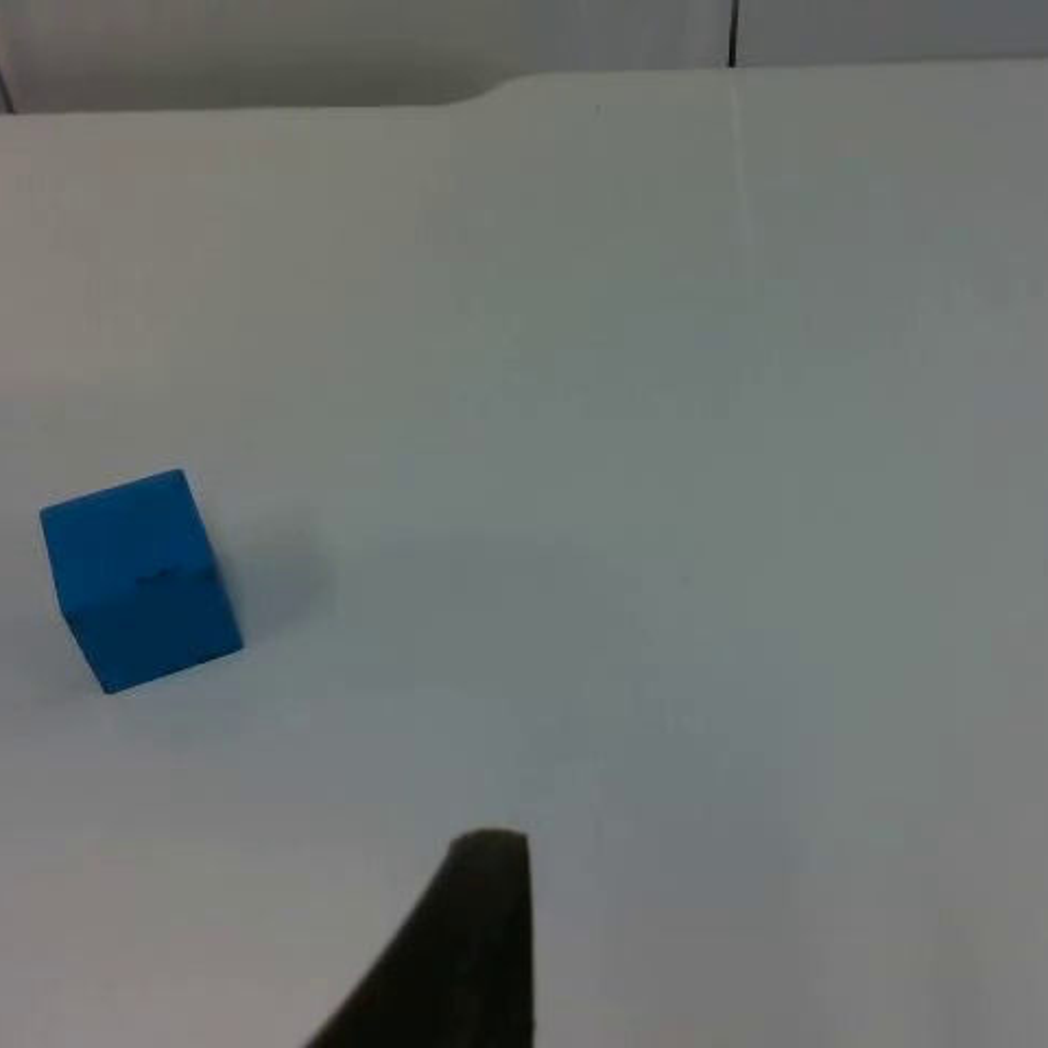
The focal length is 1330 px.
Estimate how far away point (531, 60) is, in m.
0.734
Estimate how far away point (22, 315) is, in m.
0.602
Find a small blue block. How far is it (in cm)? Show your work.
Position in the image: (140, 590)
Edge pixels: (106, 490), (167, 672)
Size in pixels = sqrt((167 - 106)^2 + (672 - 490)^2) = 192 px
Physical size: about 6.6 cm
Depth = focal length * physical size / size in pixels = 1330 * 6.6 / 192 = 45.7 cm
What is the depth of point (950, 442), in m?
0.541
